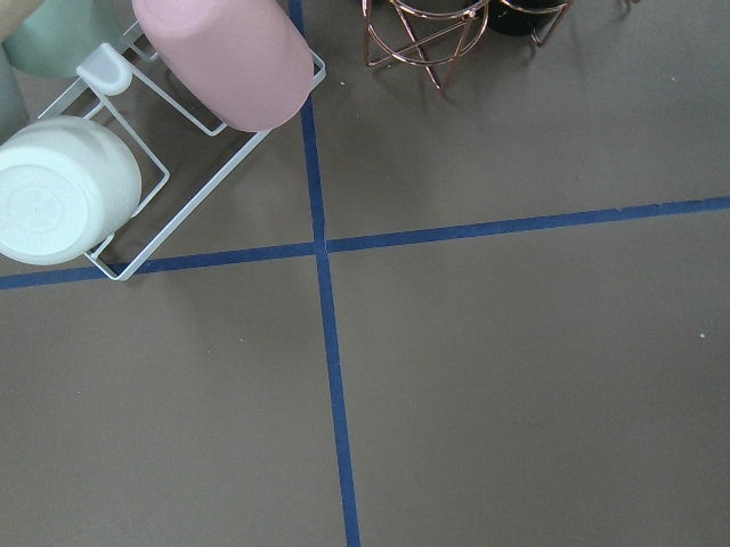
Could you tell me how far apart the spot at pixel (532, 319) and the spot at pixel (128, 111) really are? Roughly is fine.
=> 35 cm
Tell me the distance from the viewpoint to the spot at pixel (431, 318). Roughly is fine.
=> 40 cm
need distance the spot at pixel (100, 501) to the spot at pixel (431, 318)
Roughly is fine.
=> 28 cm
